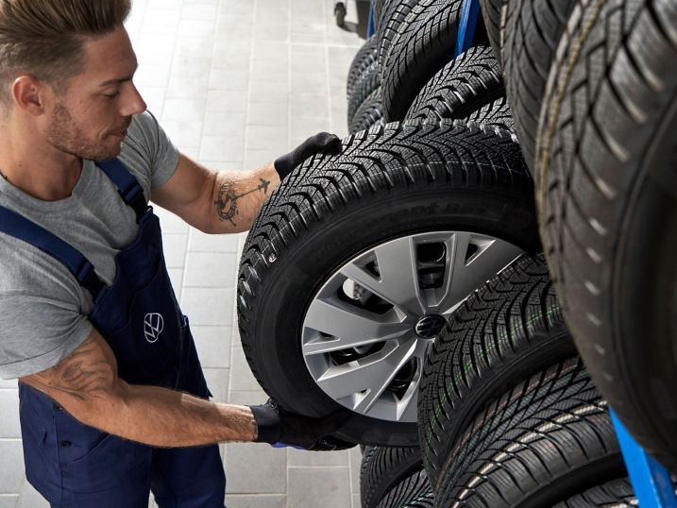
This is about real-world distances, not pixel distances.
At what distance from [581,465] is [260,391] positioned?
2.34 meters

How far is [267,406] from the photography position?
6.86 ft

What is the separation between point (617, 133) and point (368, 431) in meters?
1.55

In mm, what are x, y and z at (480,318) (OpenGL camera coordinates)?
(273, -125, -1591)

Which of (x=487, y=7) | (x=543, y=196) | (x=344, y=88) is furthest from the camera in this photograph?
(x=344, y=88)

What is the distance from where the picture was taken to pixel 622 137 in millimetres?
735

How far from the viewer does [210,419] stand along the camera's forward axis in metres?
2.01

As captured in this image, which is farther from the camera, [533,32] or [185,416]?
[185,416]

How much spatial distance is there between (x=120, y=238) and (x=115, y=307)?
182mm

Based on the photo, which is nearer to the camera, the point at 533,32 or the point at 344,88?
the point at 533,32

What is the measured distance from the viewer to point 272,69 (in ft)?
18.7

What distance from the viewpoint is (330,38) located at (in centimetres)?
612

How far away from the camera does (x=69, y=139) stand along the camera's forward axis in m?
1.74

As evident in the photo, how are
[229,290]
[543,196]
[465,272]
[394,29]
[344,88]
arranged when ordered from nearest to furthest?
[543,196], [465,272], [394,29], [229,290], [344,88]

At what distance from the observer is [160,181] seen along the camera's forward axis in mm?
2247

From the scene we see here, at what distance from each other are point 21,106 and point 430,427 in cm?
105

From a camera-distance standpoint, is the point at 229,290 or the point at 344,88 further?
the point at 344,88

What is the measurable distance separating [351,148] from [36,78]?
0.66 m

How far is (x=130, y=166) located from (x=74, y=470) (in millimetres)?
783

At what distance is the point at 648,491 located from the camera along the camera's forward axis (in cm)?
103

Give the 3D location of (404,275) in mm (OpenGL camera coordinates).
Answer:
(150, -48, -1868)

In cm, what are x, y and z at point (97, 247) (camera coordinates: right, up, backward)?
(-56, 1, -192)

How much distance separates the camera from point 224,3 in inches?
257
